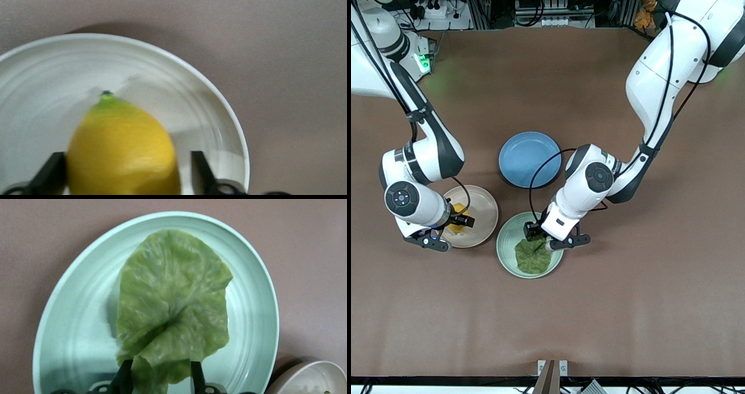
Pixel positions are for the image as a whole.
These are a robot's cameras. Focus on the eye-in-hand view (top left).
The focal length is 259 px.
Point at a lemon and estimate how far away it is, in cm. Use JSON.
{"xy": [123, 159], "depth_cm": 12.4}
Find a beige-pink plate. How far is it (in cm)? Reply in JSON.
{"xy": [3, 97], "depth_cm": 16.5}
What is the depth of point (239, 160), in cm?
16.7
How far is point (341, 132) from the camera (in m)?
0.190
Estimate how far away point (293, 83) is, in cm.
17.9
